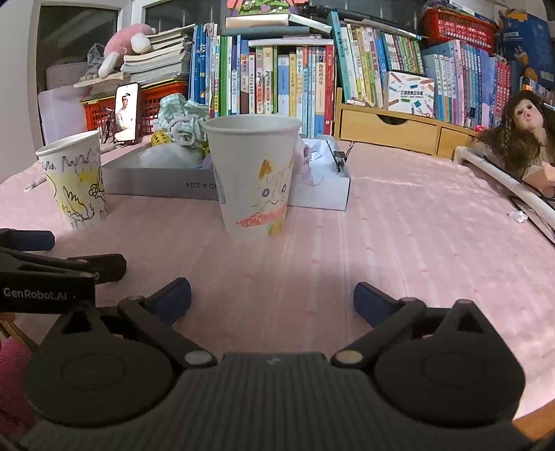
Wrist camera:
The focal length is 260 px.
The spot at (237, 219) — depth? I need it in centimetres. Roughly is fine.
About 20cm

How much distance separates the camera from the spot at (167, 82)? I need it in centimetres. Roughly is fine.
About 51cm

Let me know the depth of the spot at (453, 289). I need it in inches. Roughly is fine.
About 6in

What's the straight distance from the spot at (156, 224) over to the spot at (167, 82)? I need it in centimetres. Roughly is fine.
About 47cm

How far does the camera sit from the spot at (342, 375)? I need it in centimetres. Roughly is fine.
About 5cm

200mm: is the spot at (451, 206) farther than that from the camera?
Yep

